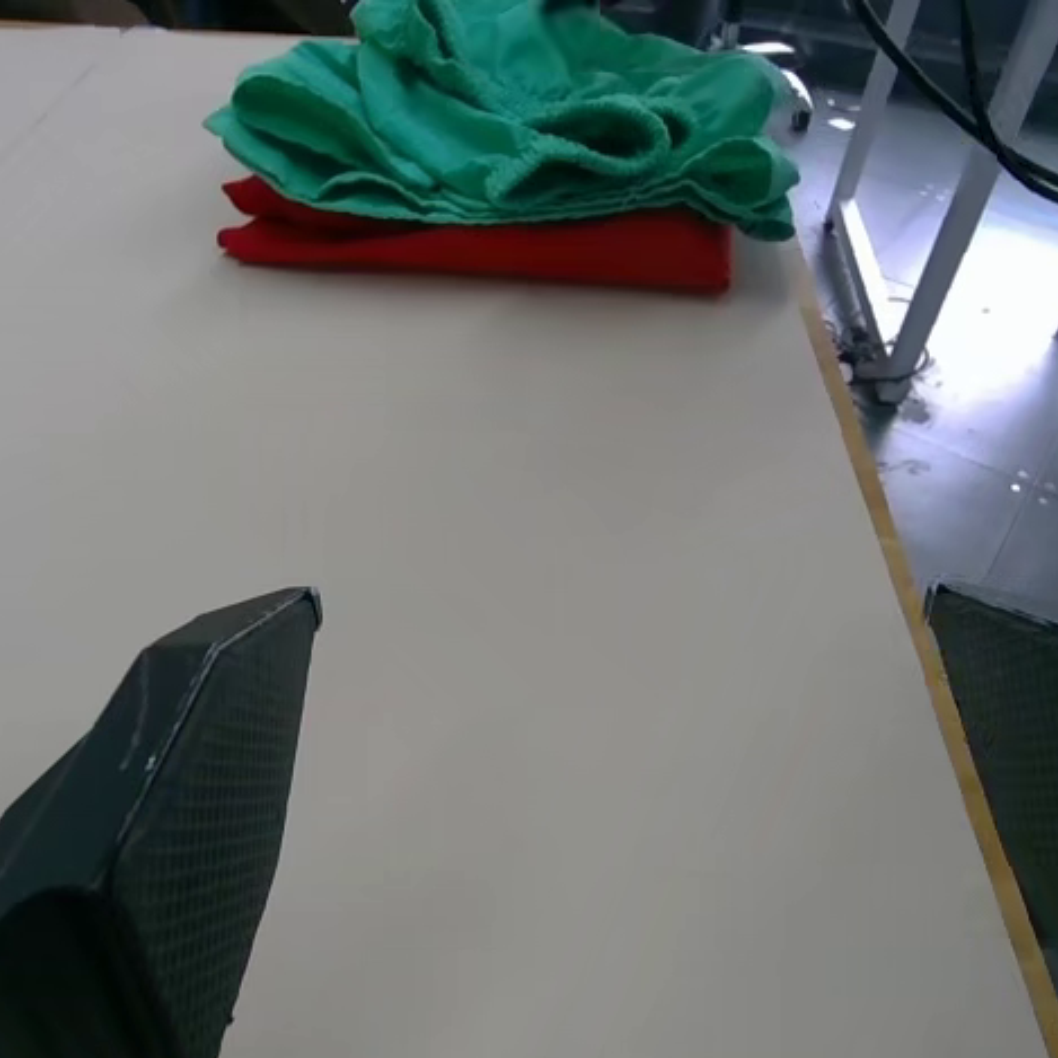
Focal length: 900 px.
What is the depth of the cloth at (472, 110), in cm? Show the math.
Physical size ≈ 20.5 cm
Edge pixels: (232, 100), (764, 124)
Apparent size = √((764 − 232)² + (124 − 100)²) = 533 px
Distance = focal length × physical size / apparent size = 900 × 20.5 / 533 = 34.6 cm
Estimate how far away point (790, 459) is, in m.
0.292
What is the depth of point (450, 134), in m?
0.353
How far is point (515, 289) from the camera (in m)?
0.349
